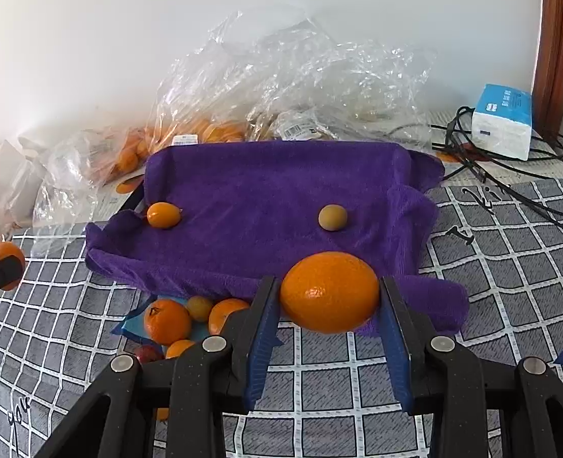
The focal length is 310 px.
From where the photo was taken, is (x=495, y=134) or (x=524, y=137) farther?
(x=495, y=134)

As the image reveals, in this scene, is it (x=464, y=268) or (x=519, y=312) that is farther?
(x=464, y=268)

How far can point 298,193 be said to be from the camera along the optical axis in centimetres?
35.9

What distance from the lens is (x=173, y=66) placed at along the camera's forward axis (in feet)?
1.368

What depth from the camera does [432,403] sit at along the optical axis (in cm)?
6.3

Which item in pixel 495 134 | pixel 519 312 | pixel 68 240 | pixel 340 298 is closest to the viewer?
pixel 340 298

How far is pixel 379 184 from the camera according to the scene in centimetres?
33.9

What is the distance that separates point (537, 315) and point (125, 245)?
0.433 meters

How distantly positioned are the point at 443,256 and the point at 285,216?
16.8cm

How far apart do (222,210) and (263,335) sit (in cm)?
28.5

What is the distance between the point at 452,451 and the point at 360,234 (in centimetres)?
26.3

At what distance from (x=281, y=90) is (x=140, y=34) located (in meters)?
0.282

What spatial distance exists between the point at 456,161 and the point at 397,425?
0.329 metres

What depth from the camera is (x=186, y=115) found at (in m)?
0.463

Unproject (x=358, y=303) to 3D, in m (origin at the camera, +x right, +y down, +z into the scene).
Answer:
(0.026, 0.026, 0.103)

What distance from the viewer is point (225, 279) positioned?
25.4 centimetres

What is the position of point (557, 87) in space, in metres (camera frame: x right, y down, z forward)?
(0.481, -0.246, 0.349)

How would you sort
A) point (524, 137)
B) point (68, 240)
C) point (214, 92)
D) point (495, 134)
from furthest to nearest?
point (214, 92) > point (68, 240) > point (495, 134) > point (524, 137)

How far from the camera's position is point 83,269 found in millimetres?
341

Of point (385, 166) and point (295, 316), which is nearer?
point (295, 316)

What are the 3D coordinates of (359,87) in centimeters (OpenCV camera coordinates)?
(10.7, -20.0, 40.3)

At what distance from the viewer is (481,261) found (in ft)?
0.778

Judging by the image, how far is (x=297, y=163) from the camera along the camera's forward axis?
0.385 metres
